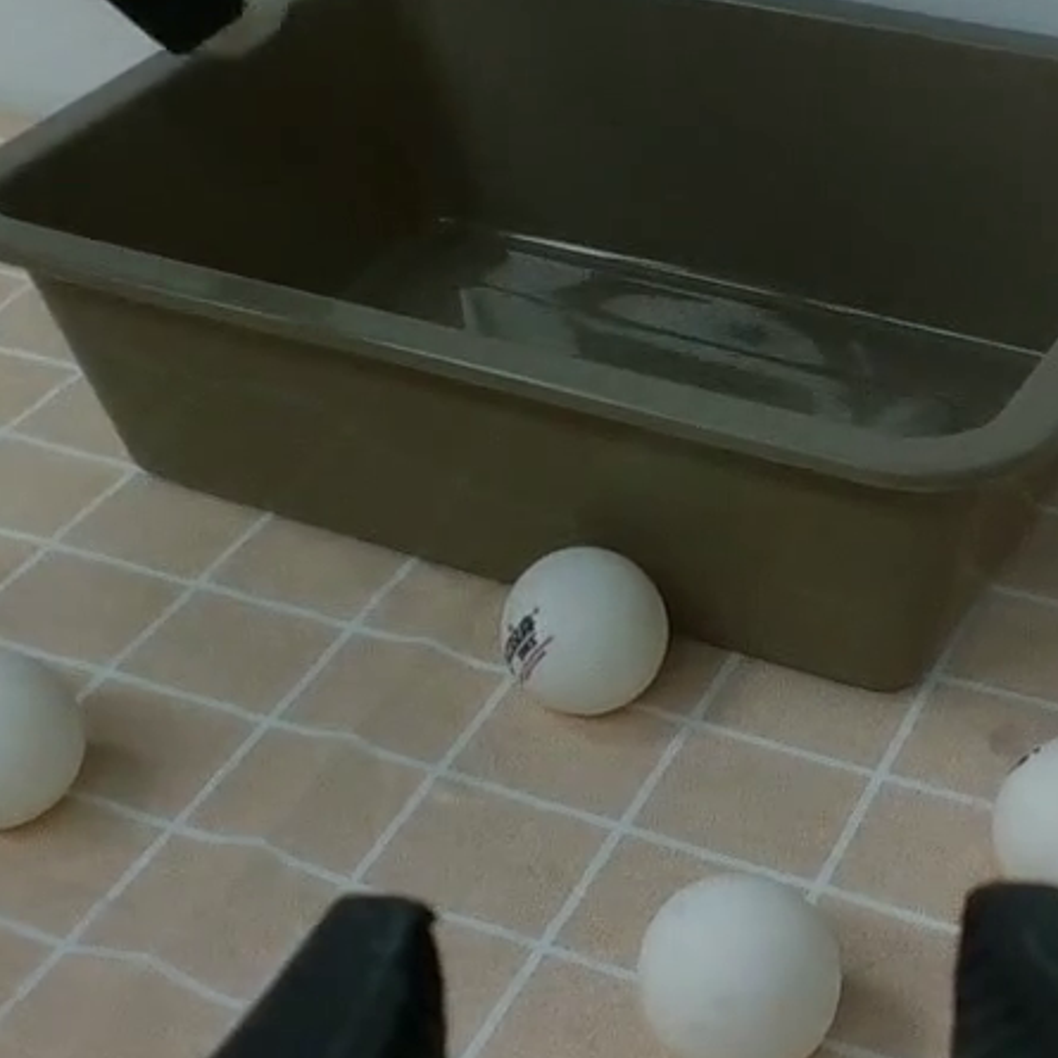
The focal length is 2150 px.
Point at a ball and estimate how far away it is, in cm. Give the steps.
Position in the image: (738, 952)
Opposite edges: (638, 979), (840, 979)
Size in pixels = 840 - 638 = 202 px
Physical size ≈ 3.9 cm
Depth = focal length * physical size / size in pixels = 2150 * 3.9 / 202 = 41.5 cm
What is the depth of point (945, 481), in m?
0.450
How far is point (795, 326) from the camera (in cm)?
67.0
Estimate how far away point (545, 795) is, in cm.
50.4
